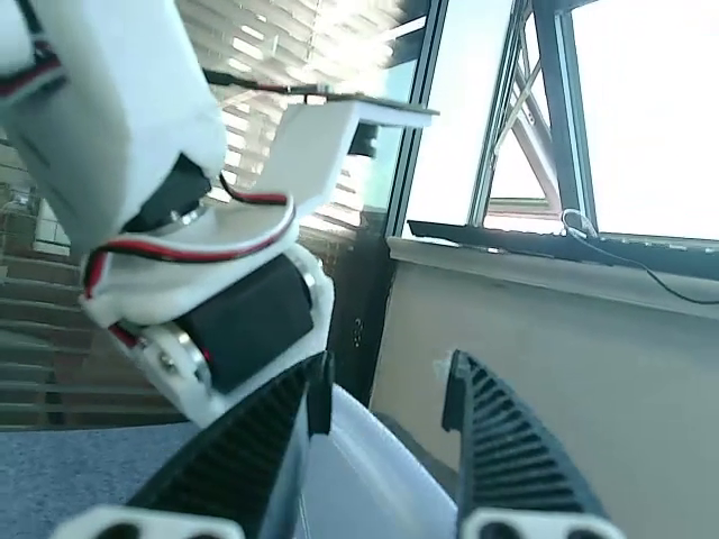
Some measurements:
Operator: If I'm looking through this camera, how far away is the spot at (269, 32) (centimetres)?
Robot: 67.6
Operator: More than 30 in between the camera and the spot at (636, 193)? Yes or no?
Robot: Yes
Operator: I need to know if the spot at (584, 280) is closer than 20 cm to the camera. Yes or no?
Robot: No
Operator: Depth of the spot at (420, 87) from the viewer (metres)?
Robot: 0.813
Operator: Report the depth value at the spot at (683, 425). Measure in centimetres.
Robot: 43.4
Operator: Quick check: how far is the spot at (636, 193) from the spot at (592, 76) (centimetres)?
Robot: 23.3
